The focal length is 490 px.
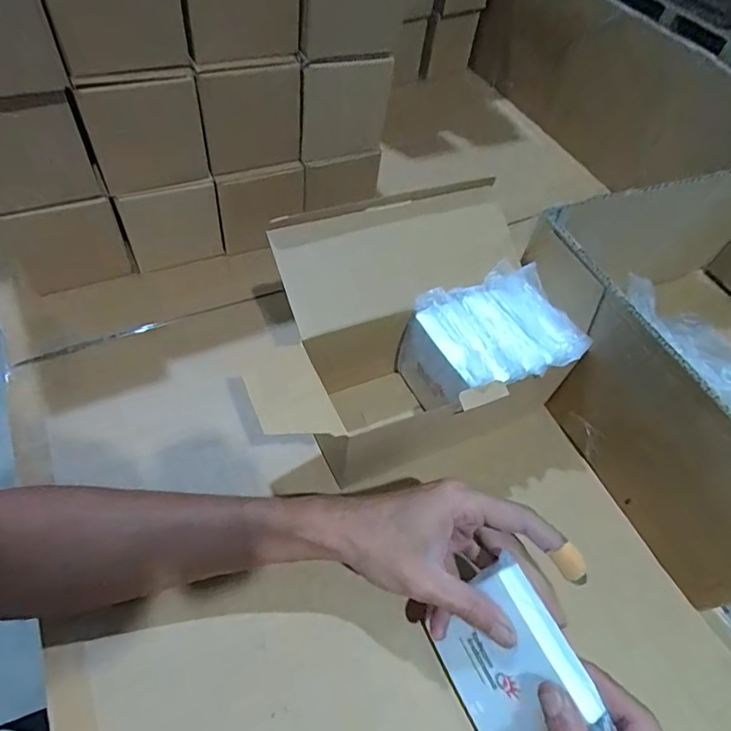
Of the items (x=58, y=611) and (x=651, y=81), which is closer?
(x=58, y=611)

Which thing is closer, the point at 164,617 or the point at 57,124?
the point at 164,617

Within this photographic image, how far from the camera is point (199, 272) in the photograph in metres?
0.54

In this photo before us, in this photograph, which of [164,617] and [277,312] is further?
[277,312]

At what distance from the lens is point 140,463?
41.7 cm

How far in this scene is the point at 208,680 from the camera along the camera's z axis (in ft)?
1.10

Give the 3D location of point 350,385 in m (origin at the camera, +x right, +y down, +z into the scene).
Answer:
(-0.014, 0.019, 0.472)

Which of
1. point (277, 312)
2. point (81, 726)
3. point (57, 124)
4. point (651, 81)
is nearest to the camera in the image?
point (81, 726)

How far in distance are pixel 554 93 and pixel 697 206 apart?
410 mm

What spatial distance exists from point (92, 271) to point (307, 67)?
0.28 metres

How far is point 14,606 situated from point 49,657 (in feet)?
0.16

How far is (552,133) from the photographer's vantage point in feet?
2.65

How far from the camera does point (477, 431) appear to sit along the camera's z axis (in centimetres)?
45.7

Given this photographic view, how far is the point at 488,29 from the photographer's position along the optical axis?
83.0cm

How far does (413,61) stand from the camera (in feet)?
2.65

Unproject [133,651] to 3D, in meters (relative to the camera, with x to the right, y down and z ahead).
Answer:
(-0.156, 0.193, 0.333)

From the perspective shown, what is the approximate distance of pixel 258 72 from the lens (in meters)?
0.43

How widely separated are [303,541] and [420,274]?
25.5 cm

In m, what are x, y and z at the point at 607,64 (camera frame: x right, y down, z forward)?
(0.330, -0.410, 0.671)

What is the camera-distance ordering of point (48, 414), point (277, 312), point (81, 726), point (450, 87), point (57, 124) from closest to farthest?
1. point (81, 726)
2. point (57, 124)
3. point (48, 414)
4. point (277, 312)
5. point (450, 87)

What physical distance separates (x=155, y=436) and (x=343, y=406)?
0.17m

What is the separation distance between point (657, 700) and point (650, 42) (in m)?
0.69

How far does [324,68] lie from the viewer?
448mm
